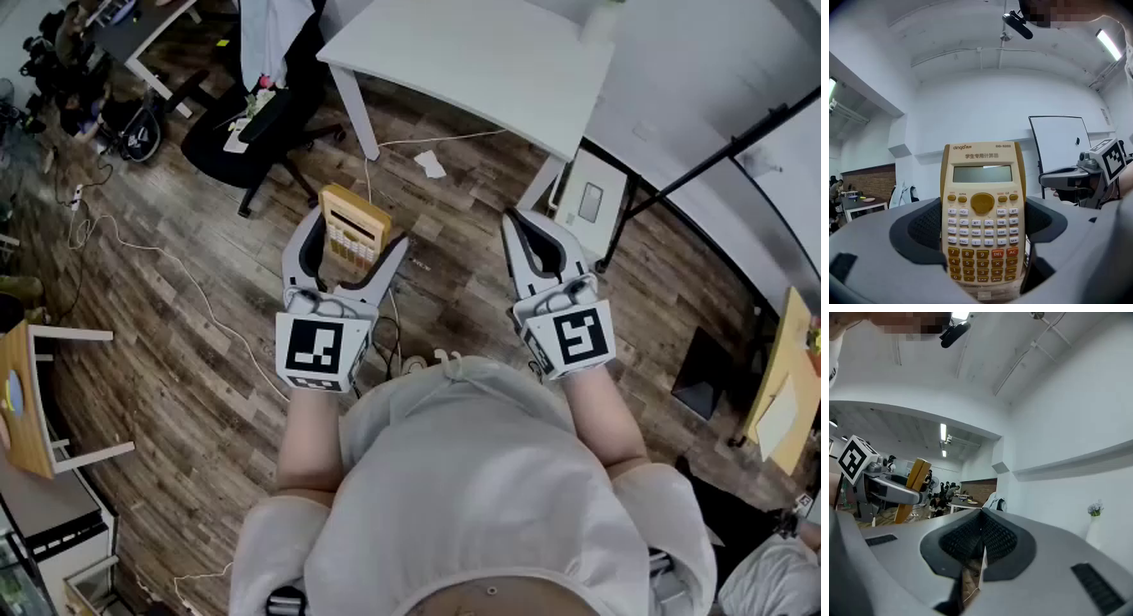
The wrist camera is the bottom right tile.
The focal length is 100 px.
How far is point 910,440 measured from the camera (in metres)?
4.875

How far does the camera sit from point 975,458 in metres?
4.238

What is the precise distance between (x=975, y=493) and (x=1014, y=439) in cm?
257.3

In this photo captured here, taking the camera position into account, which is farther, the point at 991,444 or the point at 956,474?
the point at 956,474

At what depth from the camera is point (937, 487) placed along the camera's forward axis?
4854 mm

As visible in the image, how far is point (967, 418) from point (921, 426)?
323.6 cm

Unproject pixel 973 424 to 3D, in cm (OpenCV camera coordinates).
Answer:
(-14.2, -68.5, 160.3)

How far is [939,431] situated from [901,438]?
299.0 cm

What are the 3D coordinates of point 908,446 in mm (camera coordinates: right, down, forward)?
(-4192, -989, 4796)

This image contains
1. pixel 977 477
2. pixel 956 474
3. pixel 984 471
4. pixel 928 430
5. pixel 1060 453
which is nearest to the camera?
pixel 1060 453

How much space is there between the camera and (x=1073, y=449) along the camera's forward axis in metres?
0.678

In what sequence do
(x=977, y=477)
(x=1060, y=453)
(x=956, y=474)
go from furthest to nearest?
(x=956, y=474)
(x=977, y=477)
(x=1060, y=453)

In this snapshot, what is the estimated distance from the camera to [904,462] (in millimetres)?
3731

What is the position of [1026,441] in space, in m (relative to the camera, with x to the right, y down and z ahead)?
(0.700, -0.332, 1.347)

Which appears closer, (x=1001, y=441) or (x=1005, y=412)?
(x=1001, y=441)

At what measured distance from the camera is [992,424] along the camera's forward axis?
69.45 inches

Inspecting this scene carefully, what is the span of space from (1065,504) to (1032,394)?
5.945 ft

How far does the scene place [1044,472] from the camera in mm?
1122

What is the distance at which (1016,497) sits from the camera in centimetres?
148.6

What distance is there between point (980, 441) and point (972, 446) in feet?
1.451

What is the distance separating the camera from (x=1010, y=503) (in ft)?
4.702

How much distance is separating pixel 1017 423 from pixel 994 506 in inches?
59.55

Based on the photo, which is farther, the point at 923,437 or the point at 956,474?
the point at 956,474
